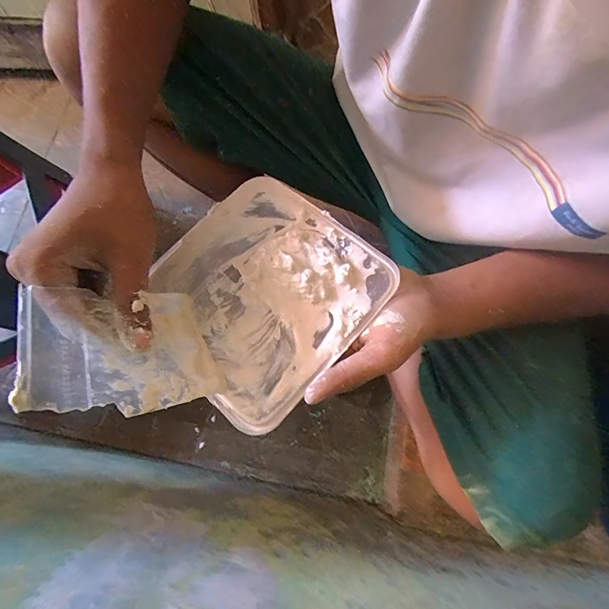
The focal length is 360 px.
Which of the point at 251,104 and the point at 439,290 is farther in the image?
the point at 251,104

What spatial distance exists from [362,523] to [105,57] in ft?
1.997

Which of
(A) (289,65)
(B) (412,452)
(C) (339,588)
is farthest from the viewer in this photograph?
(B) (412,452)

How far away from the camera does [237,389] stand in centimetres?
25.1

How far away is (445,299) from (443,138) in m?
0.132

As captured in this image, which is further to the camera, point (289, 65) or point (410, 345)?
point (289, 65)

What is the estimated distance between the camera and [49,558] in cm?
28.6

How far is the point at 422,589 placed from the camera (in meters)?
0.345

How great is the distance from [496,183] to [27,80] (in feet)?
3.492

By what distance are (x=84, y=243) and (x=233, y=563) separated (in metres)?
0.302

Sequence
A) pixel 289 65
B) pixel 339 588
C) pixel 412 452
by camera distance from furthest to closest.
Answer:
pixel 412 452
pixel 289 65
pixel 339 588

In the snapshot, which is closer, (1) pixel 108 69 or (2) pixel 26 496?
(1) pixel 108 69

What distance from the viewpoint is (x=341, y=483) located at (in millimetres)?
628

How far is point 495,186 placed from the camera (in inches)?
11.87

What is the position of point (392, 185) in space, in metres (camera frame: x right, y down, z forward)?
(0.095, -0.128, 0.387)

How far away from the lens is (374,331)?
25.1cm

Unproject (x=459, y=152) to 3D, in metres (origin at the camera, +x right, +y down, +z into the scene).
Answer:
(0.129, -0.127, 0.301)

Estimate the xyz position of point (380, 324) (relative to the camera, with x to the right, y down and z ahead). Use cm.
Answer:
(5.2, 1.4, 25.1)

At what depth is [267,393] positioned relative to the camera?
248mm

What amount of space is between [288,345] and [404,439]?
1.267 ft

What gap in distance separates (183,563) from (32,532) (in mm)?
139

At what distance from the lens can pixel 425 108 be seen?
268 millimetres

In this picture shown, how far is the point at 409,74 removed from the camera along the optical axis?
24.2cm
